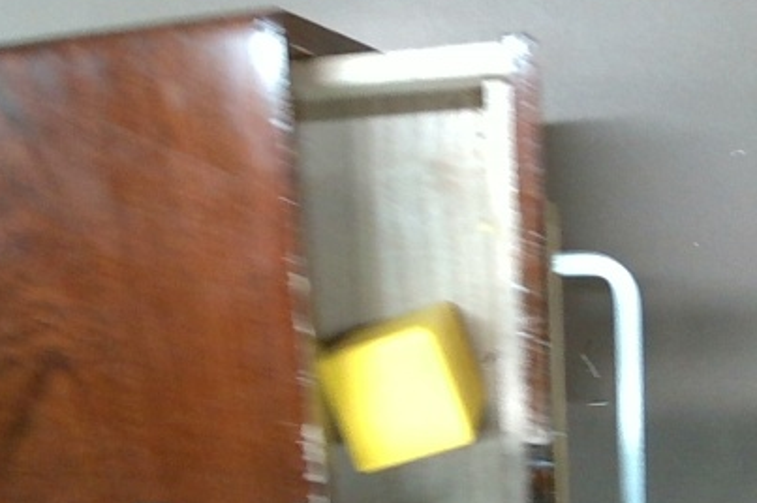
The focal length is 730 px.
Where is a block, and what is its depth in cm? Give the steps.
Position in the image: (401, 381)
Endpoints: (383, 322), (424, 457)
Apparent span = √((424 - 383)² + (457 - 322)²) = 141 px
True span ≈ 5.3 cm
Depth = focal length × true span / apparent span = 730 × 5.3 / 141 = 27.4 cm
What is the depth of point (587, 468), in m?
0.448
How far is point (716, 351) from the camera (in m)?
0.421
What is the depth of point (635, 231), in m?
0.421
